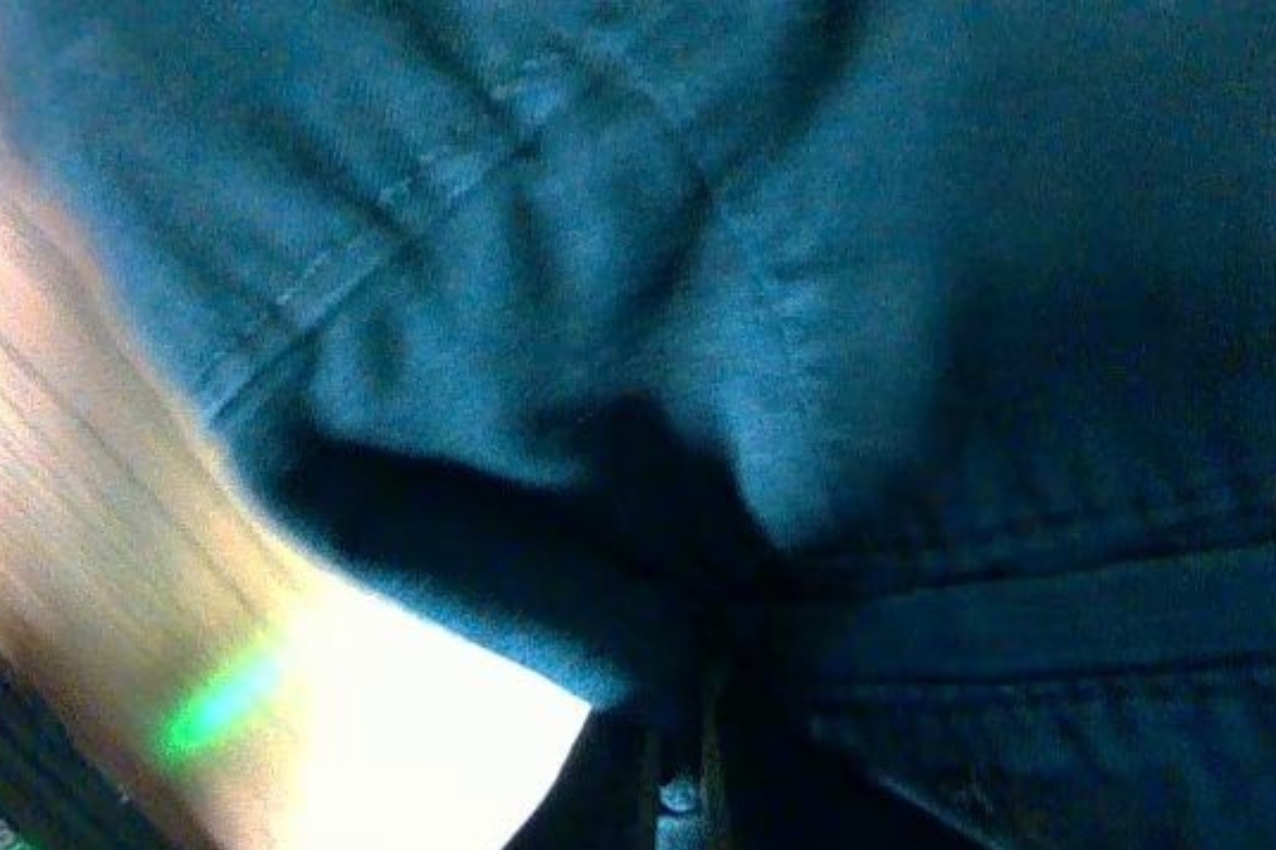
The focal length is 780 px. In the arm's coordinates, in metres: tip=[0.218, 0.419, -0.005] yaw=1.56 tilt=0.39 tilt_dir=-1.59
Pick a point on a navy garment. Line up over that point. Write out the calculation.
Navy garment: pixel (834, 346)
Going straight down, the gripper lands at: (679, 708)
Offset right in the image ≈ 0.010 m
Offset up in the image ≈ 0.040 m
Image right, in the arm's axes = (cos(yaw), sin(yaw)) = (cos(1.56), sin(1.56)) = (0.011, 1.000)
Image up, in the arm's axes = (-sin(yaw), cos(yaw)) = (-1.000, 0.011)
Move = offset right × image right + offset up × image up = 0.010 × (0.011, 1.000) + 0.040 × (-1.000, 0.011) = (-0.040, 0.010) m
Target = tip + move = (0.218, 0.419) + (-0.040, 0.010) = (0.178, 0.429) m
Distance to move = √((-0.040)² + 0.010²) = 0.041 m
Lined up before the move (within 0.02 m)? 0.041 ≥ 0.02, so no
